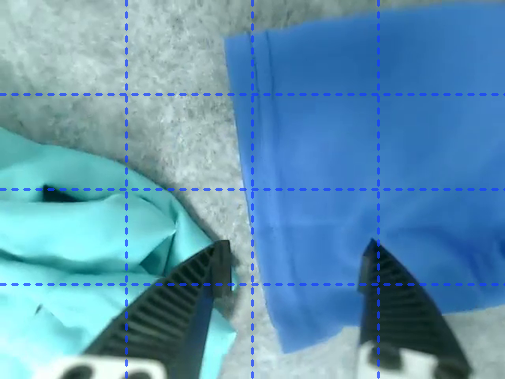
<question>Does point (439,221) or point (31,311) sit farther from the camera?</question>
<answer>Probably point (439,221).</answer>
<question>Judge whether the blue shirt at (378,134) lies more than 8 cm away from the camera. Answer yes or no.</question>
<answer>yes</answer>
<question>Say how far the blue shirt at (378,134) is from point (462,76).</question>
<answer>Approximately 4.3 cm.</answer>
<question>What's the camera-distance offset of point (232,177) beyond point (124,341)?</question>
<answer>Something like 9.4 cm.</answer>
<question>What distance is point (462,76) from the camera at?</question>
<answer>It's about 16.0 cm away.</answer>
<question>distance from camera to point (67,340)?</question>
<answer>Depth: 16.7 cm.</answer>
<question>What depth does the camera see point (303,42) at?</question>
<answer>I'd estimate 15.5 cm.</answer>
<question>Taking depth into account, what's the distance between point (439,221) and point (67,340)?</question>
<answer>Looks like 19.3 cm.</answer>
